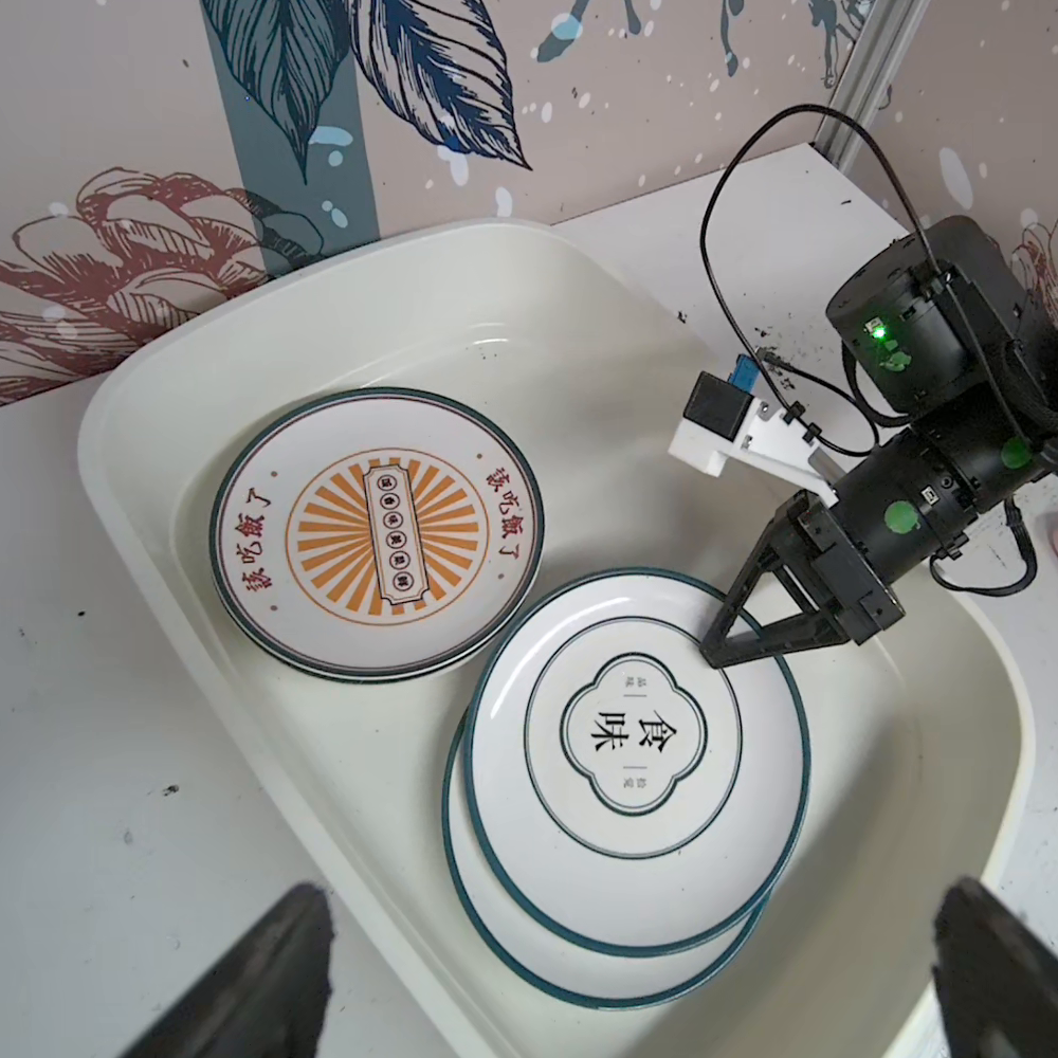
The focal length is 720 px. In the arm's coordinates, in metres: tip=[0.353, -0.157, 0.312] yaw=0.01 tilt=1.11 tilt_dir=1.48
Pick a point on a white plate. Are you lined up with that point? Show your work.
White plate: pixel (639, 761)
Going straight down, the gripper lands at: (495, 1027)
Error right in the image ≈ 0.068 m
Error up in the image ≈ 0.115 m
Image right, in the arm's axes = (cos(yaw), sin(yaw)) = (cos(0.01), sin(0.01)) = (1.000, 0.010)
Image up, in the arm's axes = (-sin(yaw), cos(yaw)) = (-0.010, 1.000)
Move = error right × image right + error up × image up = 0.068 × (1.000, 0.010) + 0.115 × (-0.010, 1.000) = (0.067, 0.116) m
Target = tip + move = (0.353, -0.157) + (0.067, 0.116) = (0.420, -0.041) m
Distance to move = √(0.067² + 0.116²) = 0.134 m
Lined up (within 0.02 m)? 0.134 ≥ 0.02, so no
